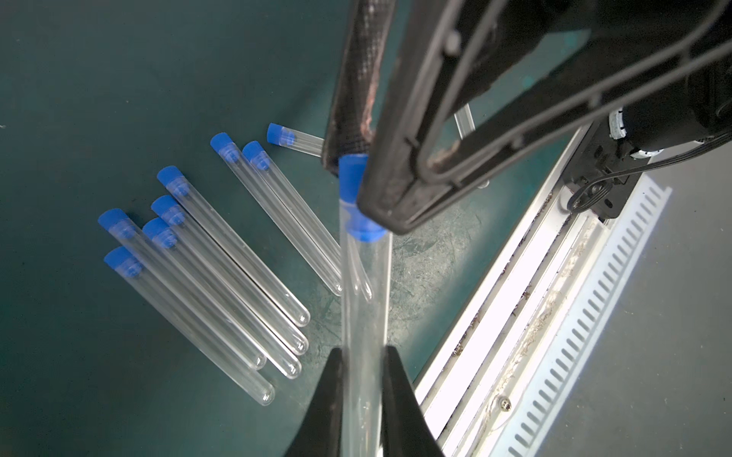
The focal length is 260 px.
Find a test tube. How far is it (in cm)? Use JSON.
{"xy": [120, 259], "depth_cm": 18.8}
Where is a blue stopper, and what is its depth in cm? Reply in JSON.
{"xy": [166, 206], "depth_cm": 19.4}
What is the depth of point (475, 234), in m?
0.241
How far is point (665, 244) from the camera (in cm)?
27.5
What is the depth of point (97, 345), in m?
0.184
